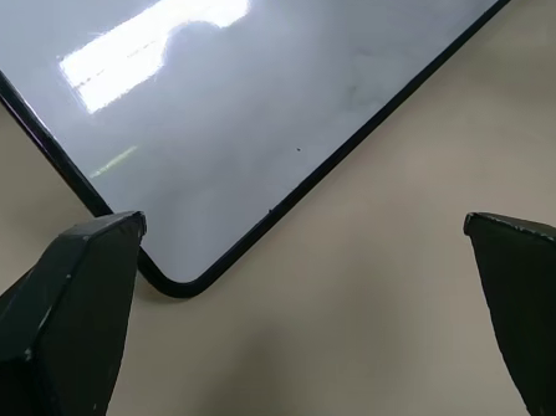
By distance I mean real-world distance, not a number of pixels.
**What is the Euclidean distance between the spot at pixel (x=292, y=142) and the spot at pixel (x=75, y=55)? Answer in a sentence.**
Between the spot at pixel (x=292, y=142) and the spot at pixel (x=75, y=55), the distance is 2.9 inches.

**depth check: the spot at pixel (x=60, y=299) vs the spot at pixel (x=75, y=121), which is farther
Answer in a sentence.**
Between the spot at pixel (x=60, y=299) and the spot at pixel (x=75, y=121), the more distant from the lens is the spot at pixel (x=75, y=121).

**How far into the scene is the spot at pixel (x=285, y=46), counting from the camera? Answer in a sentence.**
The photo places the spot at pixel (x=285, y=46) at a depth of 6.6 inches.

**I want the one farther from the camera, the spot at pixel (x=292, y=142) or the spot at pixel (x=75, y=55). Answer in a sentence.**
Between the spot at pixel (x=292, y=142) and the spot at pixel (x=75, y=55), the more distant from the lens is the spot at pixel (x=292, y=142).

**Estimate depth: the spot at pixel (x=259, y=143). Answer in a sentence.**
Judging by eye, the spot at pixel (x=259, y=143) is 6.3 inches from the camera.

**I'm wondering how far the spot at pixel (x=285, y=46) is from the spot at pixel (x=259, y=143). Answer in a sentence.**
As the crow flies, the spot at pixel (x=259, y=143) to the spot at pixel (x=285, y=46) is 1.5 inches.

